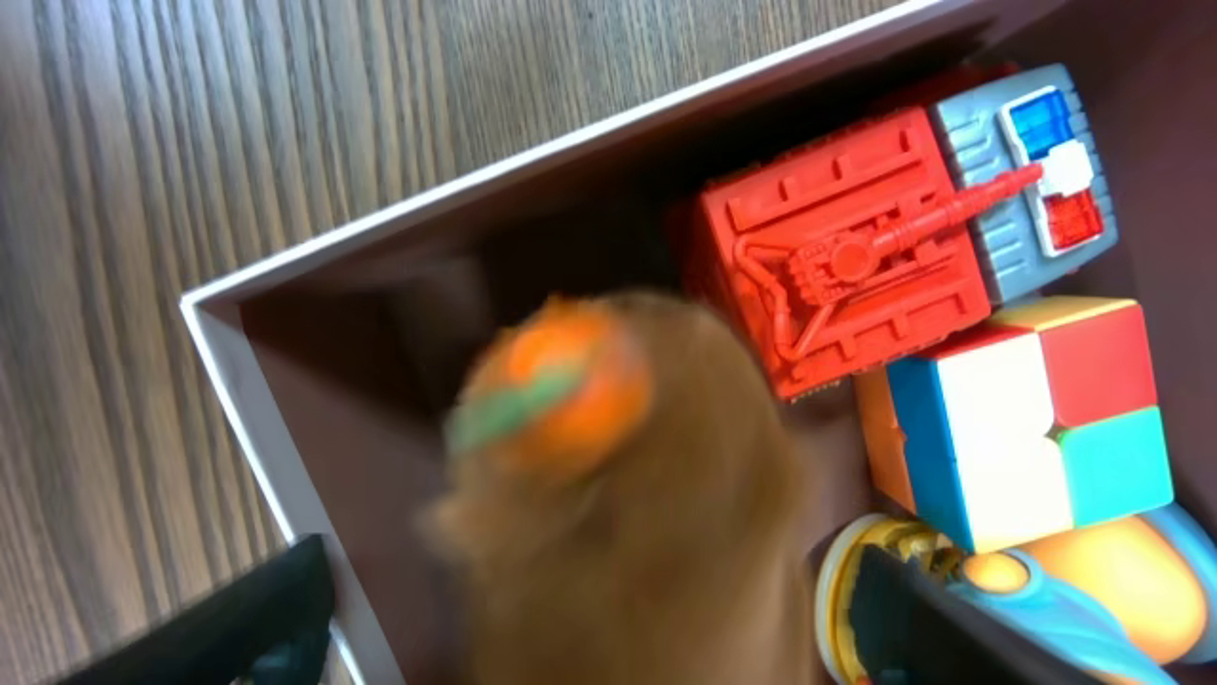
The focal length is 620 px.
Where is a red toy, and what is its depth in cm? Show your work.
Location: (839, 269)
Edge pixels: (829, 139), (914, 351)
Apparent size = √((914 - 829)² + (351 - 139)²) = 228 px
Actual size ≈ 4.7 cm
Distance = focal length · actual size / apparent size = 620 · 4.7 / 228 = 12.8 cm
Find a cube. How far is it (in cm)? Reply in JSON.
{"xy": [1012, 419], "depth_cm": 14.2}
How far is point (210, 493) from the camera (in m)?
0.191
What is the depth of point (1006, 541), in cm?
14.7
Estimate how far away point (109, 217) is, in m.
0.180
